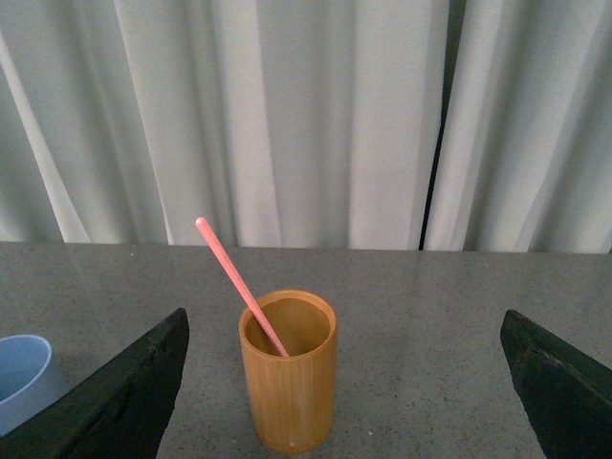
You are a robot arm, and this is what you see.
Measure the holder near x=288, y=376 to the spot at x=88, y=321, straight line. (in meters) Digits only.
0.347
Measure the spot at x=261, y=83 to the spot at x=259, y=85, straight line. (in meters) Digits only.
0.004
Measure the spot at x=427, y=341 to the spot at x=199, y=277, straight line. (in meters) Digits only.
0.337
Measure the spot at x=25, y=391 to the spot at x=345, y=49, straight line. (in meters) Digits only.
0.509
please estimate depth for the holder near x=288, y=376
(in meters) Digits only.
0.287
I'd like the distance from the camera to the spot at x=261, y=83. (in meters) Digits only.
0.499
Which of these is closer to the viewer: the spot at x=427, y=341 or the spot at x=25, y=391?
spot at x=25, y=391
